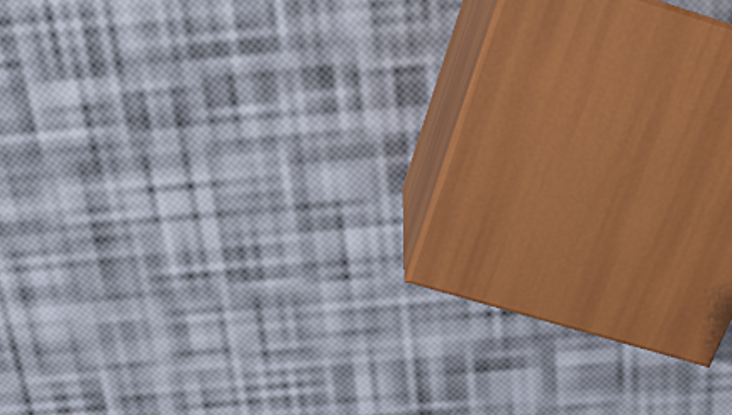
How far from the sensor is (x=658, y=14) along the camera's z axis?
0.438 feet

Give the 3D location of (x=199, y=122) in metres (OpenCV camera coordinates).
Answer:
(-0.038, -0.019, 0.201)

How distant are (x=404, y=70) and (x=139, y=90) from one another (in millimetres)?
60

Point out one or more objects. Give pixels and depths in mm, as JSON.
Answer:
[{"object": "block", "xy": [605, 156], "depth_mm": 141}]

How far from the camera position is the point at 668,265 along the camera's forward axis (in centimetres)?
14.7

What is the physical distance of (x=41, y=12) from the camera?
0.194m

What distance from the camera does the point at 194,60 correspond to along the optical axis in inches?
7.72

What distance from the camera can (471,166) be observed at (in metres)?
0.143

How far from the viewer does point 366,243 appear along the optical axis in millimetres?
209

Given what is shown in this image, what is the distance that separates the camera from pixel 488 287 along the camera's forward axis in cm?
14.9

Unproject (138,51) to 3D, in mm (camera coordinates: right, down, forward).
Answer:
(-51, -35, 196)

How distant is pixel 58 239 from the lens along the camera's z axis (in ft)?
0.693

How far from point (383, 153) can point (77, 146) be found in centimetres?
7.1
